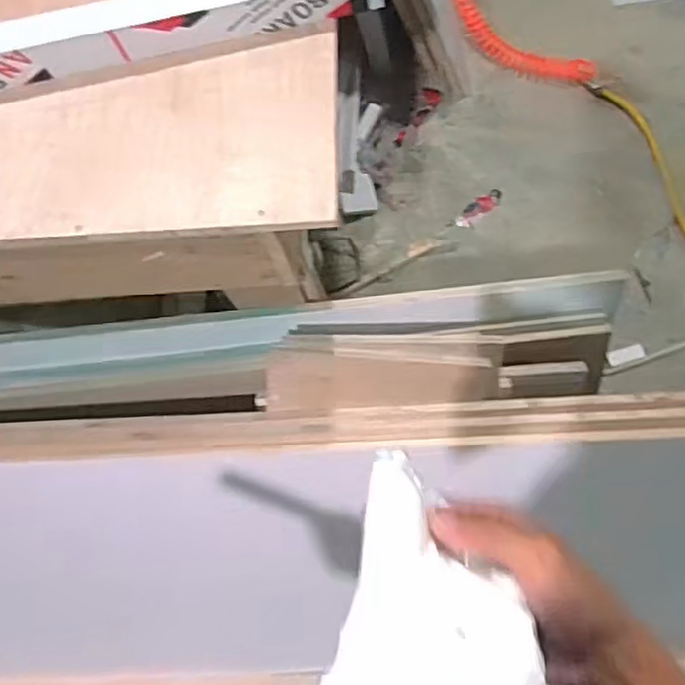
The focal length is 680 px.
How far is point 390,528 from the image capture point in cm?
38.0

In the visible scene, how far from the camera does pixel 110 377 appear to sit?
1.179 metres

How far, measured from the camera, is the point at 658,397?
1.014 metres

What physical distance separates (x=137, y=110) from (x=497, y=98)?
1.165 metres

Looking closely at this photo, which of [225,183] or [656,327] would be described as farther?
[656,327]

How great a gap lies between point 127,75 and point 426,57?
3.097 feet

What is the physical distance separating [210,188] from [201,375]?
41.1 centimetres

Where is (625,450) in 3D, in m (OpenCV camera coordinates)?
(0.436, 0.162, 1.040)

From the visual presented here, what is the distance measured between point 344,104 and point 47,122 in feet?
2.965

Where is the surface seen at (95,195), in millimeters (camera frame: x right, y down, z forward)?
(-283, -173, 793)

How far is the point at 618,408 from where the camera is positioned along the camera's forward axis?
3.349ft

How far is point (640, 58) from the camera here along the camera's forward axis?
1801 mm

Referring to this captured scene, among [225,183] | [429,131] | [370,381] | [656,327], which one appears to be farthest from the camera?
[429,131]

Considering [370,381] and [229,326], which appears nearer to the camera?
[370,381]

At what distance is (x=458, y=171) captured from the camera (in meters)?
1.612

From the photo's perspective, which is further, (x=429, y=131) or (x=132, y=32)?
(x=429, y=131)

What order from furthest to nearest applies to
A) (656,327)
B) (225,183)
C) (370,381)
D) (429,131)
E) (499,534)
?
1. (429,131)
2. (656,327)
3. (370,381)
4. (225,183)
5. (499,534)

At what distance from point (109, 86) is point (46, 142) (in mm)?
101

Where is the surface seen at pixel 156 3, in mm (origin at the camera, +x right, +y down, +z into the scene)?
(-227, -414, 793)

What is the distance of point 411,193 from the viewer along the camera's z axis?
5.308 feet

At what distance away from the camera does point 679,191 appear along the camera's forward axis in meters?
1.540

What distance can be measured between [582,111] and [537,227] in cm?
36.0

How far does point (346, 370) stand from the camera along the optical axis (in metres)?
0.990
